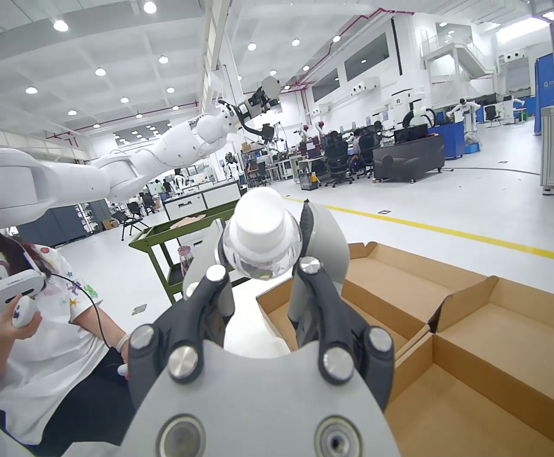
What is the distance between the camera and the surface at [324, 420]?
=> It's roughly 0.05 m from the lens.
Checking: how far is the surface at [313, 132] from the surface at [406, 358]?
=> My estimate is 6.63 m.
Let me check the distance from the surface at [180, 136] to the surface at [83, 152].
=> ~8.04 m
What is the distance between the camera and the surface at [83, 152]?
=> Maybe 5.81 m.
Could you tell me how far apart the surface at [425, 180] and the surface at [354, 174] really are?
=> ~1.79 m
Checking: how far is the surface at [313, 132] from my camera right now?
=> 6.12 m.
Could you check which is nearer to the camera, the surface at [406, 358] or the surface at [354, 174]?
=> The closer one is the surface at [406, 358].
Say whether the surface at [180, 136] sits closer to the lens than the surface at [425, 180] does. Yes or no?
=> Yes
